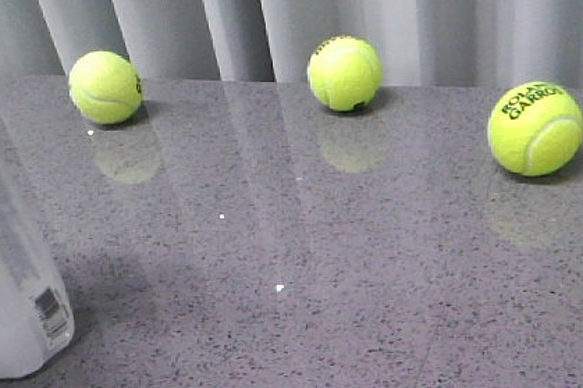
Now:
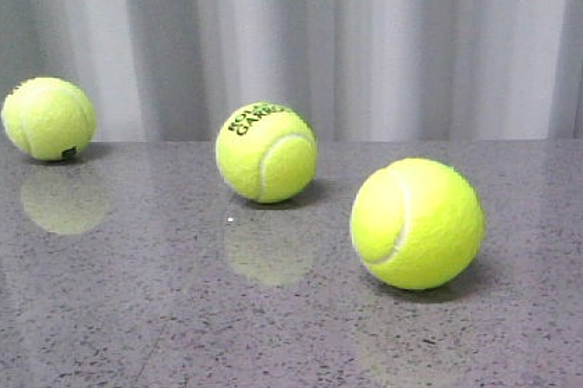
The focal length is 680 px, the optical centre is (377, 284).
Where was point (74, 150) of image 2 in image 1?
[363, 103]
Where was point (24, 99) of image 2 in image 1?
[327, 60]
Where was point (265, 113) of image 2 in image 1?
[537, 97]
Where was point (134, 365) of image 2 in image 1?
[421, 348]
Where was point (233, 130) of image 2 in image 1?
[506, 112]
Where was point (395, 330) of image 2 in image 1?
out of view
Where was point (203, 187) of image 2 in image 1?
[472, 150]
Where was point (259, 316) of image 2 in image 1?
[518, 312]
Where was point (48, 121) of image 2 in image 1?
[345, 81]
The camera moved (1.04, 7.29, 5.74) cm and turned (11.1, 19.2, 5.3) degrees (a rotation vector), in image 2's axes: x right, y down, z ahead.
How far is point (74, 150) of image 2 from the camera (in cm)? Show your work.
Same point in image 1: (363, 103)
Lens distortion: small
With the camera's turn undone = (363, 103) rotated by (-11.1, -19.2, -5.3) degrees = (117, 245)
Disparity in y = 245 - 150 = 95 px
Pixels from centre = 245 - 284 = -39 px
Depth = (focal length * move down - pixels from centre * move ahead) / disparity = (680 * 7.29 - (-39) * 5.74) / 95 = (4957.2 - (-223.86)) / 95 = 5181.06 / 95 = 54.5 cm
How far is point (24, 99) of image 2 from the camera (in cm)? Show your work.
Same point in image 1: (327, 60)
Lens distortion: small
With the camera's turn undone = (327, 60) rotated by (-11.1, -19.2, -5.3) degrees = (74, 203)
Disparity in y = 203 - 99 = 104 px
Pixels from centre = 203 - 284 = -81 px
Depth = (focal length * move down - pixels from centre * move ahead) / disparity = (680 * 7.29 - (-81) * 5.74) / 104 = (4957.2 - (-464.94)) / 104 = 5422.14 / 104 = 52.1 cm
